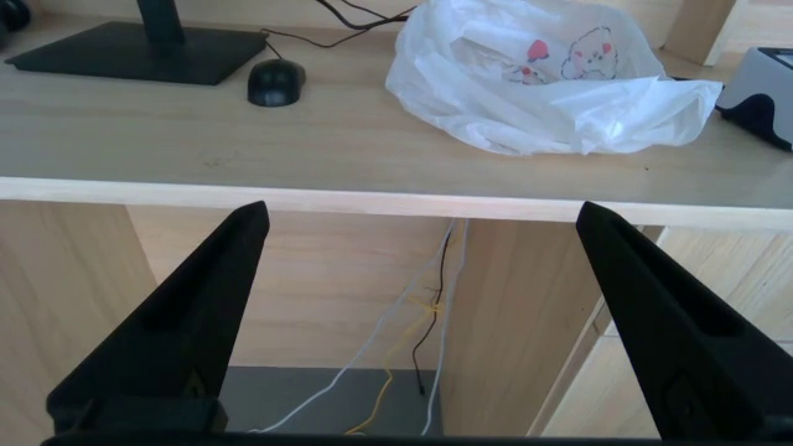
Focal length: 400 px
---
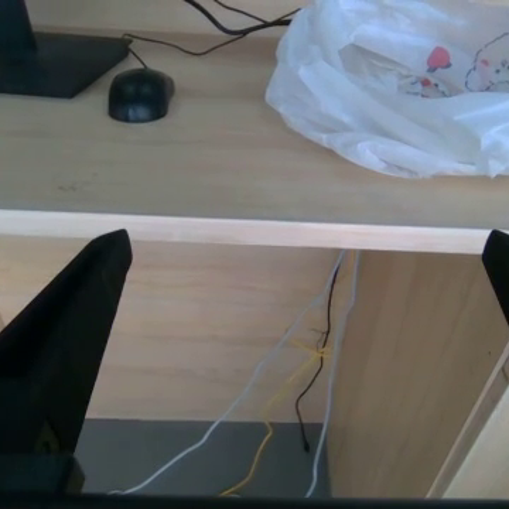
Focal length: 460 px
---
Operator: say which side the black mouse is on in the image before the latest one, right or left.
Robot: Left
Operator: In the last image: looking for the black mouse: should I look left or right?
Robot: Left
